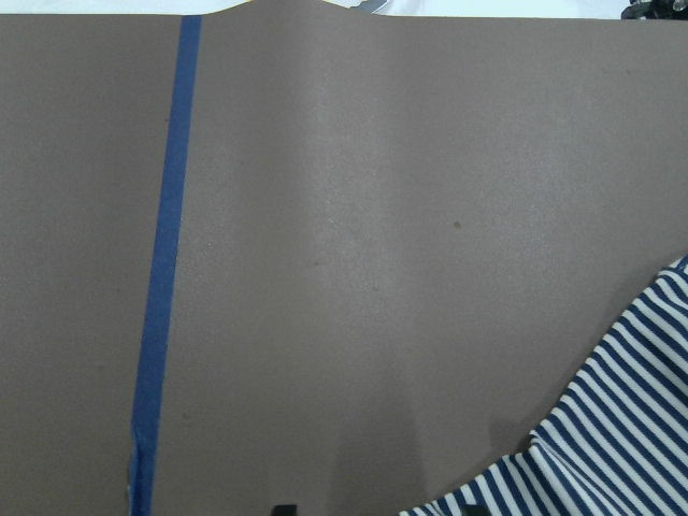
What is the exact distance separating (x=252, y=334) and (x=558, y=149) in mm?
158

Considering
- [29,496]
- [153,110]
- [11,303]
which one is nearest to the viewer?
[29,496]

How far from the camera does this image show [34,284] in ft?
0.65

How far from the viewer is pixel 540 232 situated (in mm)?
211

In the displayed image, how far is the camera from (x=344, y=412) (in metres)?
0.18

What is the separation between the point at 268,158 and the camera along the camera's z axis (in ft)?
0.72

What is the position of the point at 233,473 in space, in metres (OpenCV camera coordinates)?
(-0.039, 0.074, 0.174)

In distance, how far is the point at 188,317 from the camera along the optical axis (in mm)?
194

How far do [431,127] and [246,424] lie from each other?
0.15 meters

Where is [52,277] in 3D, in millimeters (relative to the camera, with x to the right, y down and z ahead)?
(-116, 7, 198)

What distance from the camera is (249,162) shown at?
219 mm

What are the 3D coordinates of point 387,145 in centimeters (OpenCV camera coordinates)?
(1.9, -5.2, 22.5)

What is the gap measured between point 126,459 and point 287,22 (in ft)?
0.68

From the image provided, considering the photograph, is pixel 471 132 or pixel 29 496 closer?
pixel 29 496

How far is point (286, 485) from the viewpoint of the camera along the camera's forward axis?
0.17 meters

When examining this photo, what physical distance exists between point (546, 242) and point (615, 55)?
0.11 metres

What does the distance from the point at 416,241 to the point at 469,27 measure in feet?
0.40

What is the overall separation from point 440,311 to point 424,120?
0.296 ft

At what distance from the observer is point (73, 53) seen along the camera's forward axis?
0.782ft

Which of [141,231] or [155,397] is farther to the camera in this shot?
[141,231]

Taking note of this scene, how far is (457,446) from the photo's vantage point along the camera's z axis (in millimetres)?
180

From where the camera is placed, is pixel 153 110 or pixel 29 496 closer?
pixel 29 496

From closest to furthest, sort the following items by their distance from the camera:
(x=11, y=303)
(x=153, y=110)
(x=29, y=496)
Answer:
(x=29, y=496) < (x=11, y=303) < (x=153, y=110)
